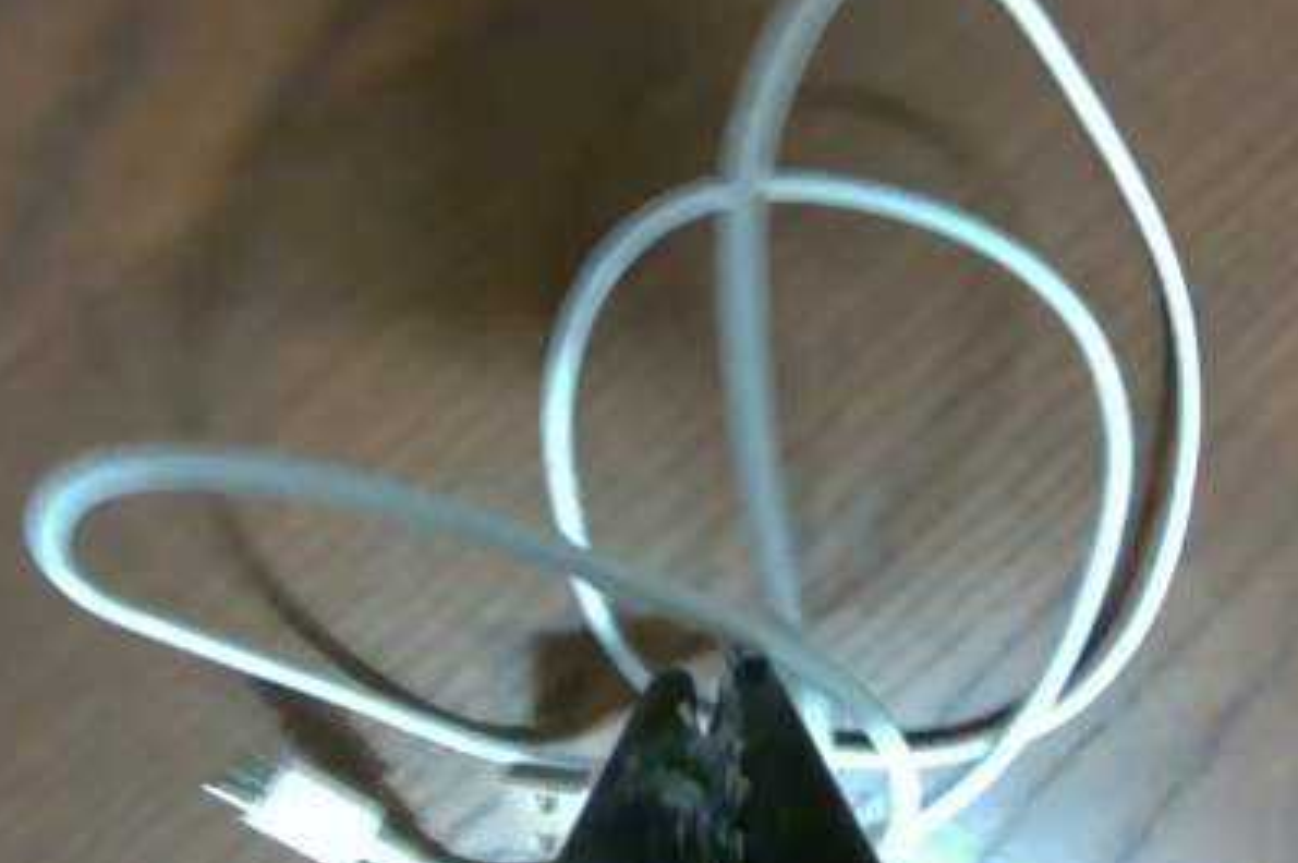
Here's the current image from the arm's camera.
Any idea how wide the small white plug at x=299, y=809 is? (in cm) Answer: Just about 1.3 cm.
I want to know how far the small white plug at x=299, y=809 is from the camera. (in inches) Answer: The depth is 6.3 in.
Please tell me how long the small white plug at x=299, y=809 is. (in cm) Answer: 2.4 cm.
